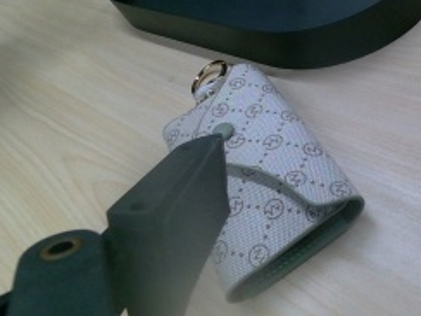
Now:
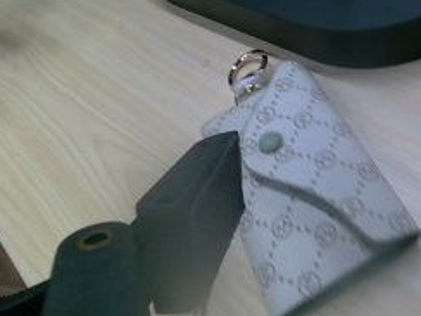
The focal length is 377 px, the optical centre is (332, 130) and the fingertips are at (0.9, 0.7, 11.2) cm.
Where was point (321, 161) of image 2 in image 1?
[269, 143]
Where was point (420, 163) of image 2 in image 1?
[366, 144]
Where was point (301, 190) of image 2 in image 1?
[250, 170]
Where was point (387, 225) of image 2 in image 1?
[327, 191]
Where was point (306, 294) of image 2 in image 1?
[256, 264]
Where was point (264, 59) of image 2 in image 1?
[224, 68]
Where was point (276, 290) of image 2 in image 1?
[229, 265]
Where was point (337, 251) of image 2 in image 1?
[284, 222]
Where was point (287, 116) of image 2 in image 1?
[239, 109]
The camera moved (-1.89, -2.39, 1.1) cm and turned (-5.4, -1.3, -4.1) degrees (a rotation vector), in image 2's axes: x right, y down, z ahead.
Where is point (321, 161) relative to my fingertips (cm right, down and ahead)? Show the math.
Same point in image 1: (269, 143)
Lens distortion: small
Without the rotation = (269, 143) rotated by (5.4, 1.3, 4.1) degrees = (278, 103)
Disparity in y = 103 - 161 = -58 px
Pixels from centre = 103 - 130 = -27 px
Depth = (focal length × move down - pixels from centre × move ahead) / disparity = (377 × (-2.39) - (-27) × 1.1) / (-58) = (-901.03 - (-29.7)) / (-58) = -871.33 / (-58) = 15.0 cm
Right of the camera = (x - centre x) × depth / focal length = (321 - 332) × 15.0 / 377 = -0.4 cm
Down from the camera = (y - centre y) × depth / focal length = (161 - 130) × 15.0 / 377 = 1.2 cm
From the fingertips = (right, down, depth) - fingertips = (-0.4, 1.2, 15.0) - (0.9, 0.7, 11.2) = (-1.3, 0.5, 3.8) cm
Would the fingertips close on that exact spot? no
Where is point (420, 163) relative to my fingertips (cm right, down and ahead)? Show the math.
Same point in image 1: (366, 144)
Lens distortion: small
Without the rotation = (366, 144) rotated by (5.4, 1.3, 4.1) degrees = (375, 111)
Disparity in y = 111 - 163 = -52 px
Pixels from centre = 111 - 130 = -19 px
Depth = (focal length × move down - pixels from centre × move ahead) / disparity = (377 × (-2.39) - (-19) × 1.1) / (-52) = (-901.03 - (-20.9)) / (-52) = -880.13 / (-52) = 16.9 cm
Right of the camera = (x - centre x) × depth / focal length = (420 - 332) × 16.9 / 377 = 3.9 cm
Down from the camera = (y - centre y) × depth / focal length = (163 - 130) × 16.9 / 377 = 1.5 cm
From the fingertips = (right, down, depth) - fingertips = (3.9, 1.5, 16.9) - (0.9, 0.7, 11.2) = (3.0, 0.8, 5.7) cm
Would the fingertips close on that exact spot? no
